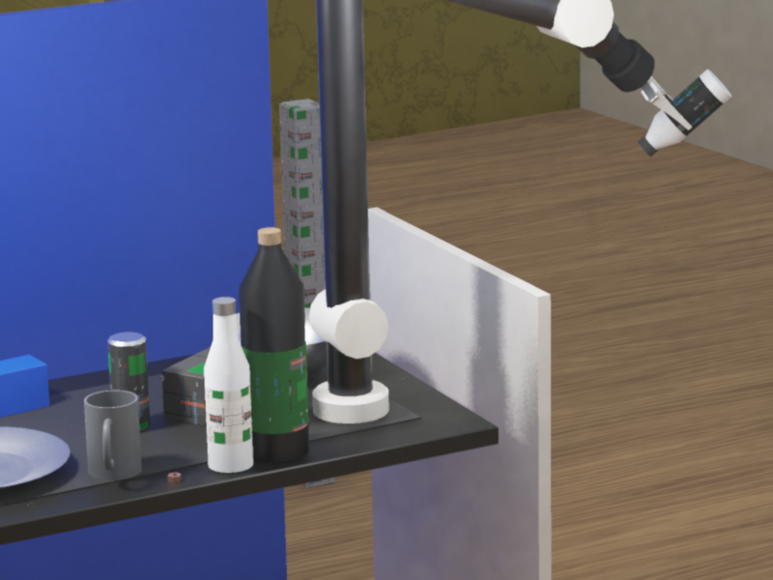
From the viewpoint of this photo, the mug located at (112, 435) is 3.43 meters away.
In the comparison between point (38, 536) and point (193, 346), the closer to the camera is point (38, 536).
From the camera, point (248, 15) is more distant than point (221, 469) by 0.66 meters.
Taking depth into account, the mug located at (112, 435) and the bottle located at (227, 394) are 0.16 meters apart.
